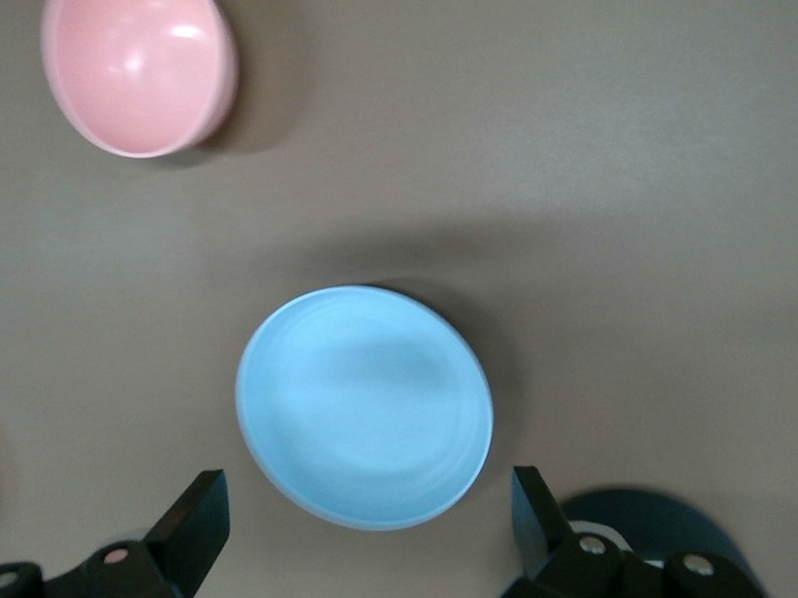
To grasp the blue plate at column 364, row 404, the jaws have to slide left.
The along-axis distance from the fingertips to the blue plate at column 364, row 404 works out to 21.9 centimetres.
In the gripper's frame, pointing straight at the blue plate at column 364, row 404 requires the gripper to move down.
